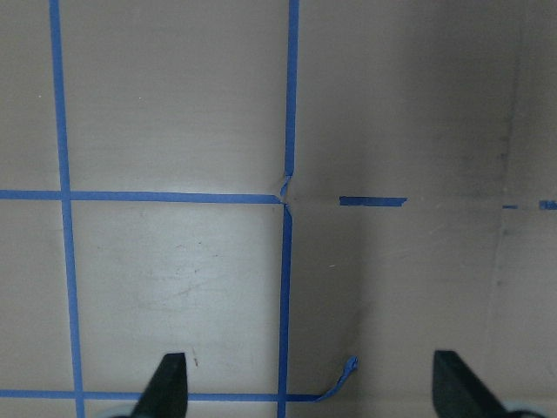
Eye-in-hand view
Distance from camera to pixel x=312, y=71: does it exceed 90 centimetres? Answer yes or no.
No
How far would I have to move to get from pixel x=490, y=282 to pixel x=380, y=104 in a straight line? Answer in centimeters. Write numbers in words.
Twenty-four centimetres
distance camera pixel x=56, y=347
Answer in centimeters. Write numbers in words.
Forty-seven centimetres
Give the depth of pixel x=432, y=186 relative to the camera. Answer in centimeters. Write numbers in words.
Forty-four centimetres
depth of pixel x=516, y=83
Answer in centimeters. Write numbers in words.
Forty-three centimetres
